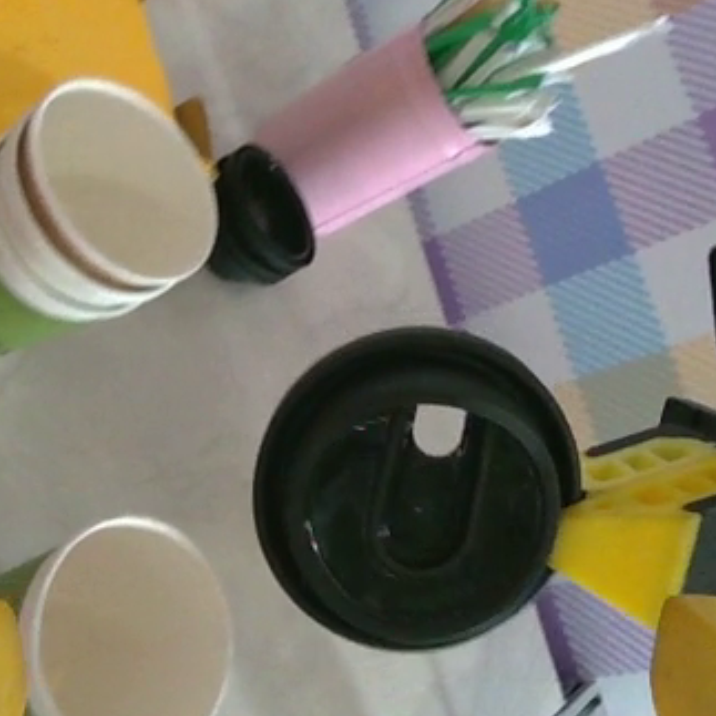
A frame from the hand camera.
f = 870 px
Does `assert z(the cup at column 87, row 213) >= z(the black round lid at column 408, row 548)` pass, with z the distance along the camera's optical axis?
yes
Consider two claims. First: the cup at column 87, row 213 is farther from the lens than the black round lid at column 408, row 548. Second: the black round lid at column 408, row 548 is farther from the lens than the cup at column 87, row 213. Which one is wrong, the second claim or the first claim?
the second claim
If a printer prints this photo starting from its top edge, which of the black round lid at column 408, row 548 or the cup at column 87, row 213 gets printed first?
the cup
